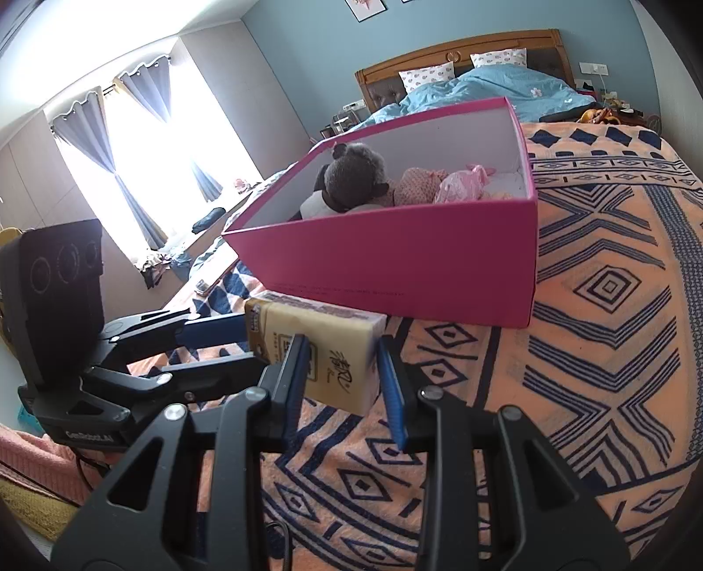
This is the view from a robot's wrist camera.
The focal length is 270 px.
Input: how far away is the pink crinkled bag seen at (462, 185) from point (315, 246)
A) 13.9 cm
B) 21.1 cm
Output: A
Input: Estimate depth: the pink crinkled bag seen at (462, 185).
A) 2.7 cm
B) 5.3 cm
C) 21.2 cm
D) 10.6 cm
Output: C
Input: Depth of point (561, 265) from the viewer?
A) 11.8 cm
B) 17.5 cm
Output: B
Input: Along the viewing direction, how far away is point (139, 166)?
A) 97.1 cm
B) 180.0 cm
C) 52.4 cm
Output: B
